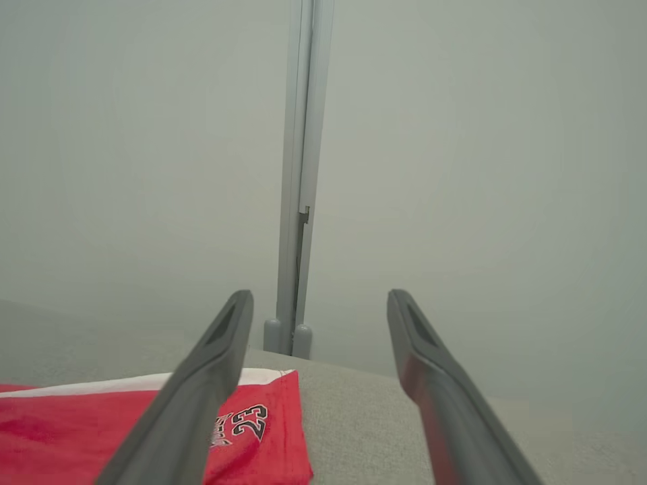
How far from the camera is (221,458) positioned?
0.703 ft

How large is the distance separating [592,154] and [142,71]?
0.79m

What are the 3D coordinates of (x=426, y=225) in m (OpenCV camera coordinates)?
(0.185, -0.030, 0.609)

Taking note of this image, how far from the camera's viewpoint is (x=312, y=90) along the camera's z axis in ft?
1.96

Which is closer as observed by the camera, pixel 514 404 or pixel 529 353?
pixel 514 404

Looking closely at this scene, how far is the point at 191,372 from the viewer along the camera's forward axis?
7.0cm

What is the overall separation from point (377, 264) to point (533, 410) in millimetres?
344

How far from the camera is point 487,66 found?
53.3cm

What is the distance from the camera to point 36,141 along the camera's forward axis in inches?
28.03

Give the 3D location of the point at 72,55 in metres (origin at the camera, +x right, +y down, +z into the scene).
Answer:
(-0.492, -0.368, 0.648)

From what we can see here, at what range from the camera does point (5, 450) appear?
0.639ft

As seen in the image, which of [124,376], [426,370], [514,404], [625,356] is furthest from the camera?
[625,356]

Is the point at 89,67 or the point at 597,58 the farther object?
the point at 89,67

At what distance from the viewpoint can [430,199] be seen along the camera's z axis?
0.60 meters

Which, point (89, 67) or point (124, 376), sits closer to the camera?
point (124, 376)

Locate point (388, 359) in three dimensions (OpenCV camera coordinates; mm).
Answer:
(137, 249, 691)

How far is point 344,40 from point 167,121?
35.9 cm

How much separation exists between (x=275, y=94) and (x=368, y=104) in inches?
6.43

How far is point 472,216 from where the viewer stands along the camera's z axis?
588 mm

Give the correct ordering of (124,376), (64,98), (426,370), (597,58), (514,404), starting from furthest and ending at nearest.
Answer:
(64,98), (597,58), (514,404), (124,376), (426,370)

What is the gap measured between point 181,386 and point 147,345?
38.5 centimetres

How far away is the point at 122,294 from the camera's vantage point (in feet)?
2.56

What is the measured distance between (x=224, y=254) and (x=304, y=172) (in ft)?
0.80
